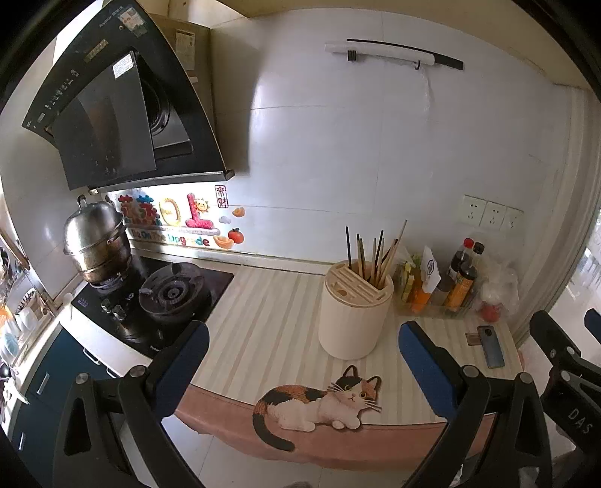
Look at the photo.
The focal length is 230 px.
Which is the far one, the spot at (158, 106) or the spot at (156, 199)?
[a] the spot at (158, 106)
[b] the spot at (156, 199)
Answer:
b
Which is the far one, the spot at (311, 291) or the spot at (224, 118)?
[a] the spot at (311, 291)
[b] the spot at (224, 118)
Answer:
a
Estimate, in the real 3D scene, the distance from the spot at (311, 291) to the spot at (273, 181).
[a] 0.686 m
[b] 0.172 m
[c] 0.343 m
[d] 1.370 m
Answer:
c
What is the true 3D distance from the spot at (158, 106) to the spot at (333, 211)?
[a] 0.213 m
[b] 0.132 m
[c] 0.554 m
[d] 0.344 m
Answer:
c
Guess how far the spot at (333, 211) is from the lens.
[a] 0.627 m
[b] 0.435 m
Answer:
a
Estimate how far from the lens the spot at (293, 167) is.
[a] 0.575 m
[b] 0.391 m
[c] 0.843 m
[d] 1.238 m
Answer:
a
